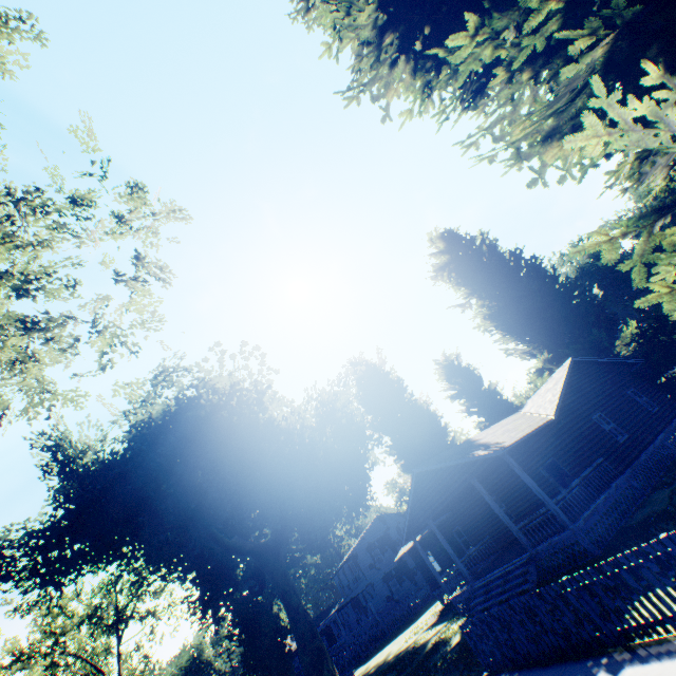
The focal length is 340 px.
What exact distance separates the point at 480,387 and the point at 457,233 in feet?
53.9

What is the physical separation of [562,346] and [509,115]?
79.9ft

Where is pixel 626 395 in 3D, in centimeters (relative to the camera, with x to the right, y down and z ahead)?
(1732, 345, 2027)

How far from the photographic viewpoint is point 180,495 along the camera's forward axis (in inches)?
968

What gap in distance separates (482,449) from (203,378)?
26.5 meters

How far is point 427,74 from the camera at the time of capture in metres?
7.52

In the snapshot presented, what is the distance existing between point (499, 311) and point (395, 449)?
1478 cm

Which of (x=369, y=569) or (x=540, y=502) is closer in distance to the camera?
(x=540, y=502)

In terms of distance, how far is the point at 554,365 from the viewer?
83.8 ft

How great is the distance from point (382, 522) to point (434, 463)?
105ft

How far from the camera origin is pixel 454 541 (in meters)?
24.7

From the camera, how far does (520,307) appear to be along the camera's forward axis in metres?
29.3

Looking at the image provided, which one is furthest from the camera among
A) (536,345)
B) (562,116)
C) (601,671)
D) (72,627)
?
(72,627)

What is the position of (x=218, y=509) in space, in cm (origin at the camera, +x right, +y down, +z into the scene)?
(-900, 1289, 2538)

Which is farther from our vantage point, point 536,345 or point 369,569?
point 369,569

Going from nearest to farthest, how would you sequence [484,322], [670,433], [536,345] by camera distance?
[670,433], [536,345], [484,322]

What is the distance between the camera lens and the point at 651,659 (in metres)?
5.61

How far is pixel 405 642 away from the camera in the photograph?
24.2 m

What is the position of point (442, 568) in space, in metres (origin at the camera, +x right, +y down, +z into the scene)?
(8.17, 18.13, 26.55)

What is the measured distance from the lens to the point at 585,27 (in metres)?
3.92

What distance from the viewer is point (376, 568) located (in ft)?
132

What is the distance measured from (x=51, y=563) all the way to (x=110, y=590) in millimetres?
18546

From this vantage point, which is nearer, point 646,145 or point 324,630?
point 646,145
